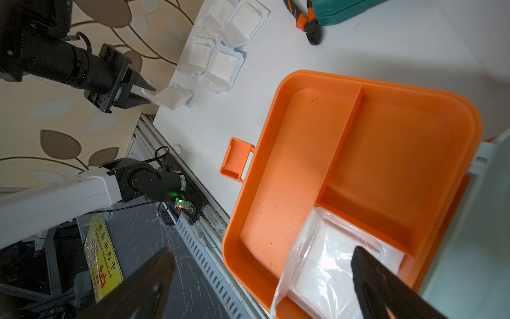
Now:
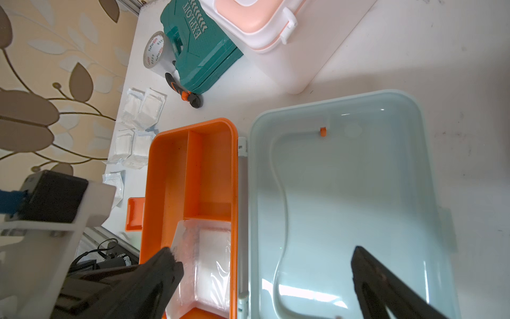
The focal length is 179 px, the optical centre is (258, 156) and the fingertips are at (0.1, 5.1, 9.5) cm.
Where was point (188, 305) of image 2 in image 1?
[285, 292]
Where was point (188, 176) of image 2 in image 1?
[334, 150]
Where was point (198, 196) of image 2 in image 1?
[330, 179]
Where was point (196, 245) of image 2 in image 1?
[312, 235]
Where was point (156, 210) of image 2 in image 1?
[260, 166]
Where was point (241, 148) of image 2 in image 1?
[482, 161]
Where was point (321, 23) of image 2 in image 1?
out of view
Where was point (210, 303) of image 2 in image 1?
[312, 306]
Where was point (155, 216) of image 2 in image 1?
[257, 172]
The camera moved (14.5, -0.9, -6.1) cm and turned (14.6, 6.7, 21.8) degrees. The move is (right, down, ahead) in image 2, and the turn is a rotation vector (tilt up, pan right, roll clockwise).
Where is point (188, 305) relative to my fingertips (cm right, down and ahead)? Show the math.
Match in image 1: (285, 292)
Lens distortion: small
With the camera's turn undone = (285, 292) rotated by (-14.6, -6.7, -21.8) degrees = (338, 353)
Parallax in x = 338 - 188 = 150 px
Pixels from centre = 338 - 258 = 80 px
Depth = (focal length * move right - pixels from centre * move ahead) / parallax = (179 * 14.5 - 80 * (-6.1)) / 150 = (2595.5 - (-488)) / 150 = 3083.5 / 150 = 20.6 cm
Right of the camera ~ -8.1 cm
Down from the camera ~ 16.0 cm
From the fingertips = (right, down, depth) - fingertips = (-8.1, 16.0, 20.6) - (0.1, 5.1, 9.5) = (-8.2, 10.9, 11.1) cm
If I closed now, would that point be between the fingertips? no
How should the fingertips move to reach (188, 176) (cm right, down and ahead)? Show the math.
Match in image 1: (334, 150)
Lens distortion: small
With the camera's turn undone = (334, 150) rotated by (-14.6, -6.7, -21.8) degrees = (312, 171)
Parallax in x = 312 - 188 = 124 px
Pixels from centre = 312 - 258 = 54 px
Depth = (focal length * move right - pixels from centre * move ahead) / parallax = (179 * 14.5 - 54 * (-6.1)) / 124 = (2595.5 - (-329.4)) / 124 = 2924.9 / 124 = 23.6 cm
Right of the camera = (x - centre x) * depth / focal length = (188 - 258) * 23.6 / 179 = -9.2 cm
Down from the camera = (y - centre y) * depth / focal length = (176 - 156) * 23.6 / 179 = 2.6 cm
From the fingertips = (right, down, depth) - fingertips = (-9.2, 2.6, 23.6) - (0.1, 5.1, 9.5) = (-9.3, -2.5, 14.1) cm
If I closed now, would that point be between the fingertips? no
